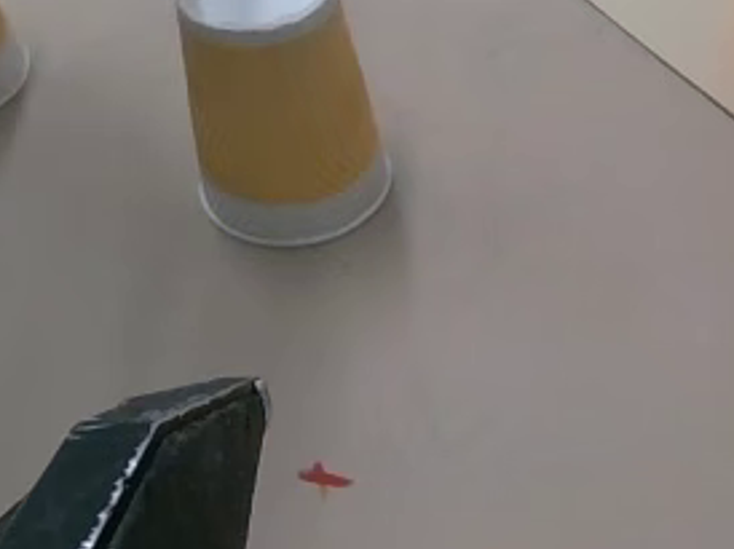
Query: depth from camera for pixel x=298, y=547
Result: about 30.6 centimetres
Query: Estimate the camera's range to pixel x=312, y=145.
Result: about 36.7 centimetres
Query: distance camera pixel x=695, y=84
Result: about 43.7 centimetres
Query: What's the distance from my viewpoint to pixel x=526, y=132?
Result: about 42.5 centimetres
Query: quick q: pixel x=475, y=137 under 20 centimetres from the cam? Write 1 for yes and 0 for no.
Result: 0
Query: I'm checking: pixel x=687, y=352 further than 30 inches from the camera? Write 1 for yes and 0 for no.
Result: 0
